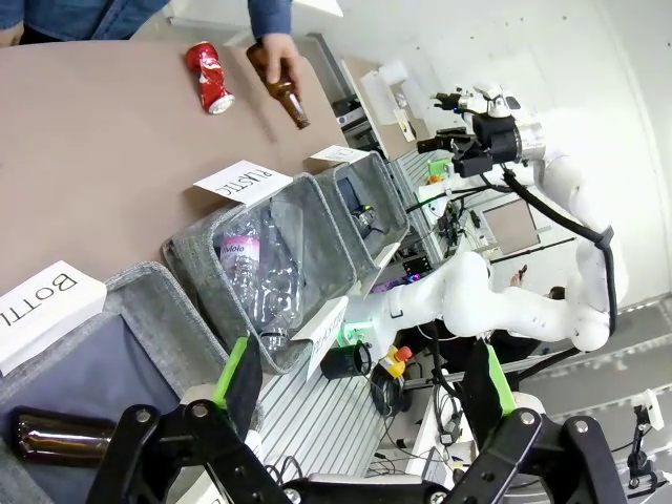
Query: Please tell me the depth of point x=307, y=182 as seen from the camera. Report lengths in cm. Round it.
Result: About 63 cm.
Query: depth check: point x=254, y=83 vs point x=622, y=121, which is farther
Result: Point x=622, y=121.
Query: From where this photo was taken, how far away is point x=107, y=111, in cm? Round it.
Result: About 40 cm.
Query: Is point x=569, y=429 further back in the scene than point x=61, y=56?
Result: No.
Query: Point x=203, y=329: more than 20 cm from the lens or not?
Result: Yes.
